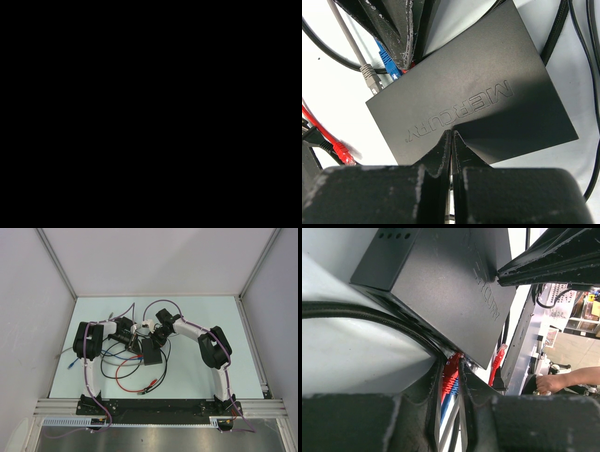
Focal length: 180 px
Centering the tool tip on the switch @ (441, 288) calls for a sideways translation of 0.4 cm to the left.
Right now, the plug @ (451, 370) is 0.7 cm from the gripper tips.
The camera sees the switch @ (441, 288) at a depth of 9.6 cm.
